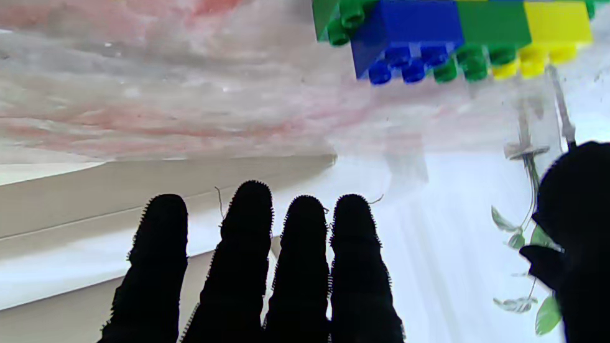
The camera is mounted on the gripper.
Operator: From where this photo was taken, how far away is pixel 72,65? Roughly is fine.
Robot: It's roughly 7 in from the lens.
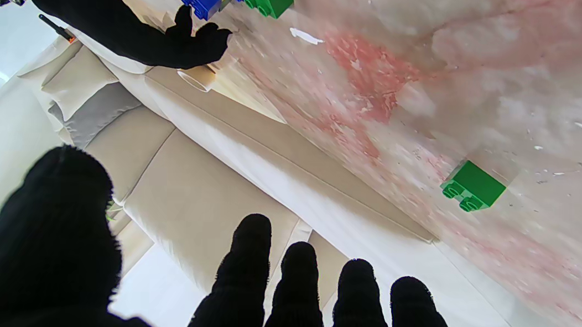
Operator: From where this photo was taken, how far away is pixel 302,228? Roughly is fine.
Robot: It's roughly 22 in from the lens.
